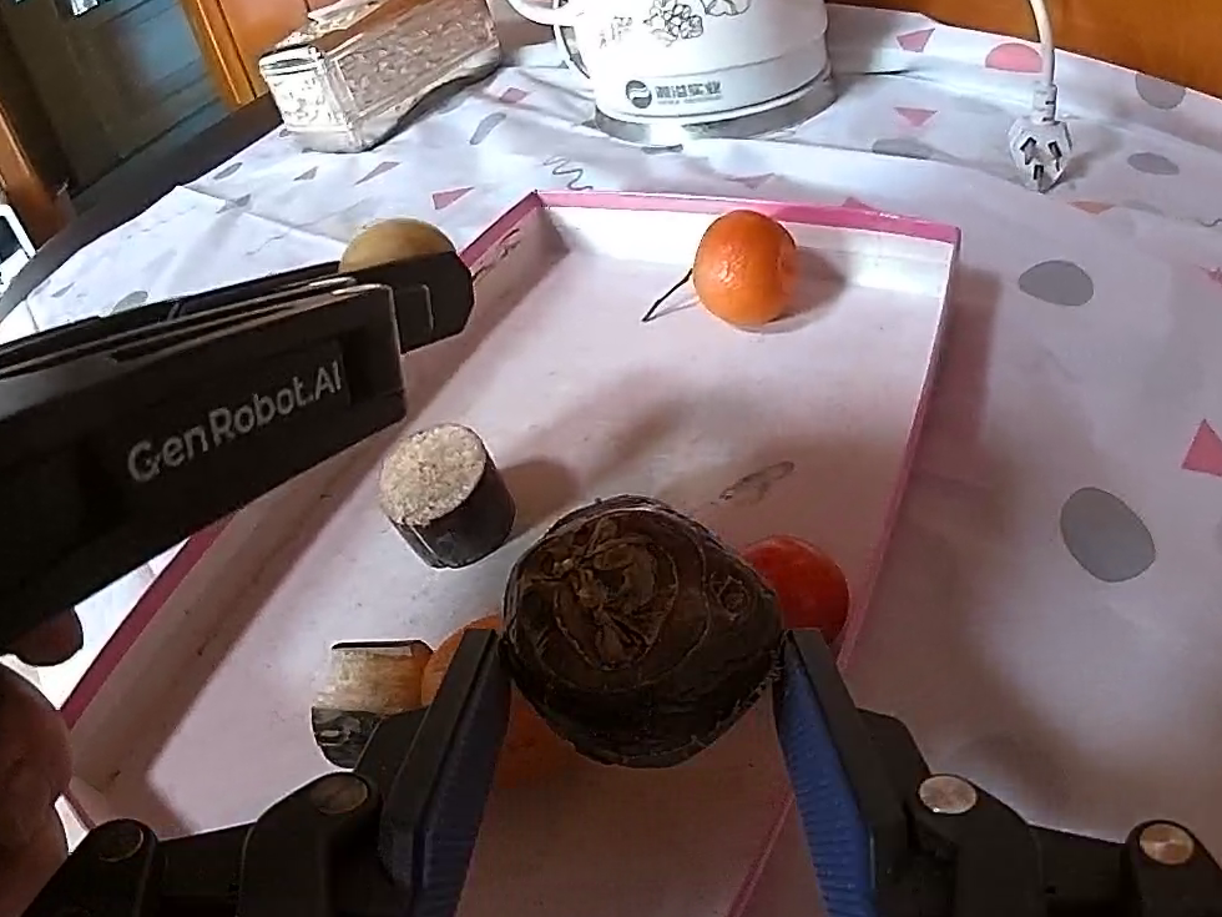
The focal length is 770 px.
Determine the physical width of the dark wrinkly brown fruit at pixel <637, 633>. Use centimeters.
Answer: The width of the dark wrinkly brown fruit at pixel <637, 633> is 4.3cm.
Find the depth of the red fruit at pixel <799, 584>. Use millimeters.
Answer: The red fruit at pixel <799, 584> has a depth from the camera of 168mm.
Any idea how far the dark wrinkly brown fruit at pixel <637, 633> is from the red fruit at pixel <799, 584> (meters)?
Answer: A straight line from the dark wrinkly brown fruit at pixel <637, 633> to the red fruit at pixel <799, 584> would be 0.070m long.
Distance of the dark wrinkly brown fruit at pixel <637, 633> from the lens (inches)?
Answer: The camera sees the dark wrinkly brown fruit at pixel <637, 633> at a depth of 4.3in.
